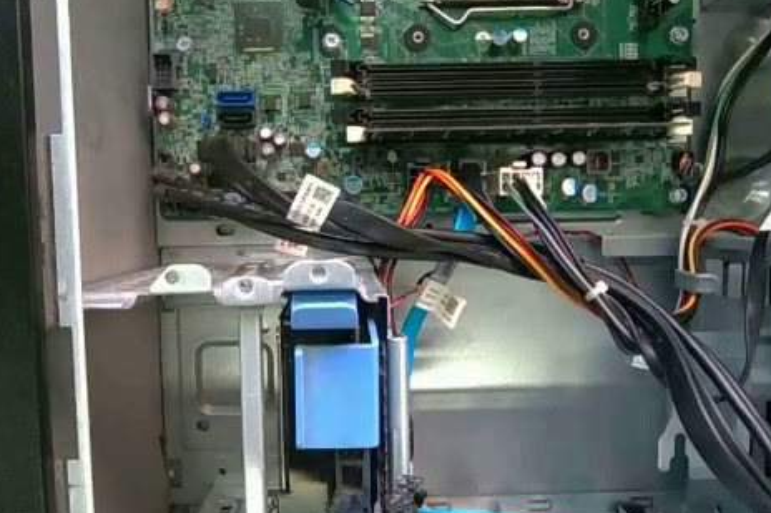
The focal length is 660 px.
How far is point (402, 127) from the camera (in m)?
0.283
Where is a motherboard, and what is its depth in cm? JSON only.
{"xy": [373, 19], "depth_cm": 29.4}
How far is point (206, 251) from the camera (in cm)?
31.3
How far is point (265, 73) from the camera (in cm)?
29.6
